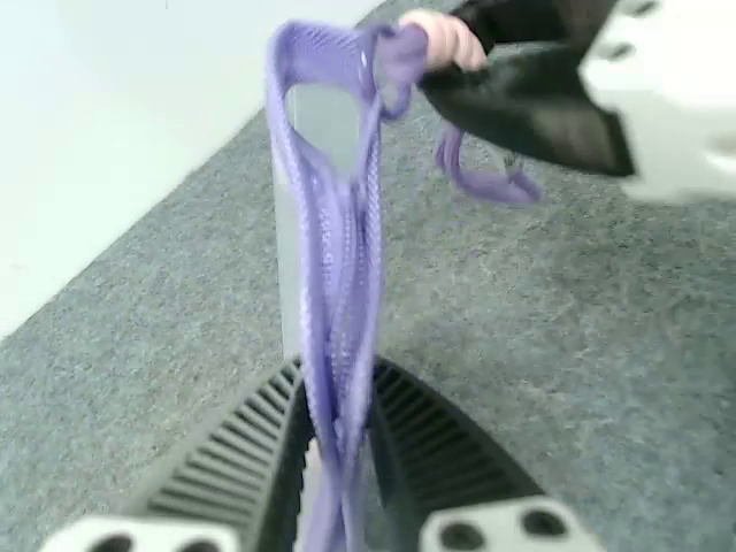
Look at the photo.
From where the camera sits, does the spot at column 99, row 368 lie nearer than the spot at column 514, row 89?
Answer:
Nope
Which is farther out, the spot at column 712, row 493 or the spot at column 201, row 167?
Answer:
the spot at column 201, row 167
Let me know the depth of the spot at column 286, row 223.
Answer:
Maybe 17.0in.
